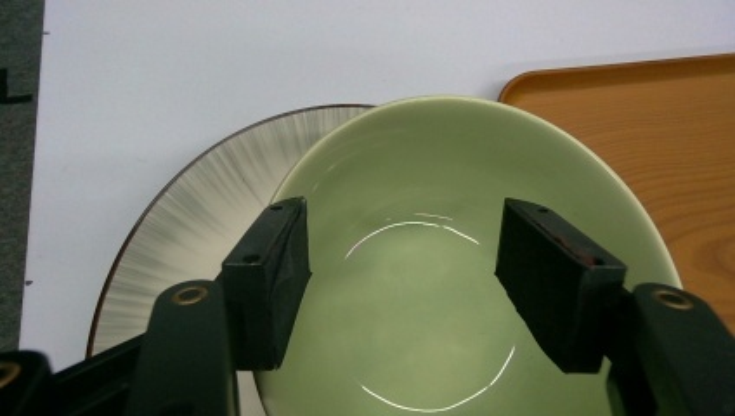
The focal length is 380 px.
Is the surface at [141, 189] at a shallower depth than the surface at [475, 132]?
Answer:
Nope
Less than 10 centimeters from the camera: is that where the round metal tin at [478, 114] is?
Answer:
I don't see any round metal tin in this image.
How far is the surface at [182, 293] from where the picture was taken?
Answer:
The surface at [182, 293] sits 6.6 centimeters from the camera.
